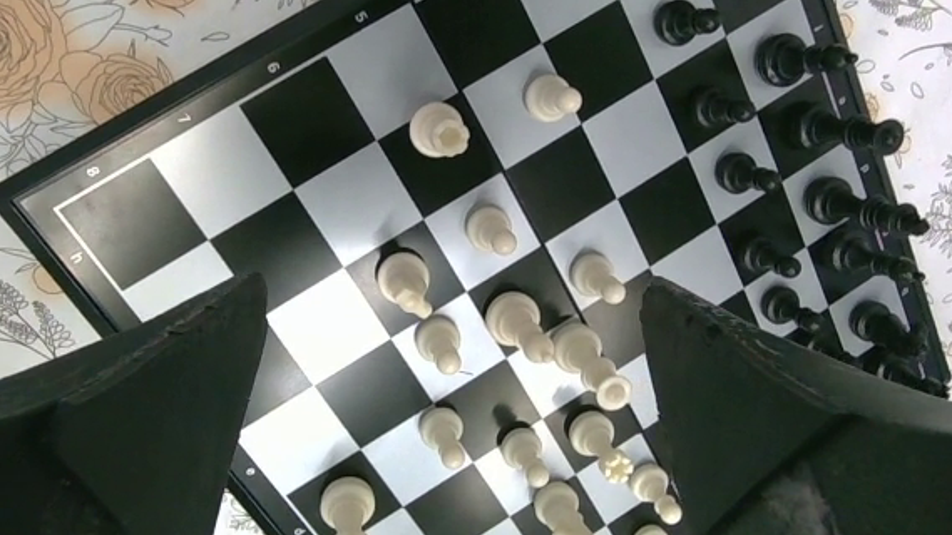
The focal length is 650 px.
Of the white pawn at pixel (576,341) and the tiny black chessmen at pixel (787,59), which is nearer to your fingertips?
The white pawn
Straight-line distance, gripper fingertips to the black-and-white checkered chessboard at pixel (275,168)? Give it in cm.
8.8 centimeters
